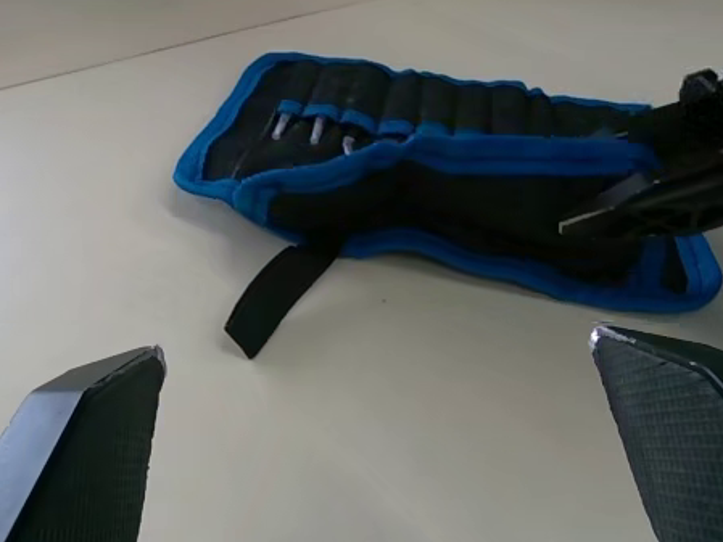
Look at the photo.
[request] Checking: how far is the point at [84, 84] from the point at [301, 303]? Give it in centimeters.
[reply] About 19.6 cm
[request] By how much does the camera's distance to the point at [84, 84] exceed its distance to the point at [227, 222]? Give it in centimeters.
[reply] About 7.6 cm
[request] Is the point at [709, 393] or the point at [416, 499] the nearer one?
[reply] The point at [709, 393]
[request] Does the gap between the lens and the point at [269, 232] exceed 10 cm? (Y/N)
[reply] Y
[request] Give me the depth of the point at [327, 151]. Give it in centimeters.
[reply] About 25.3 cm
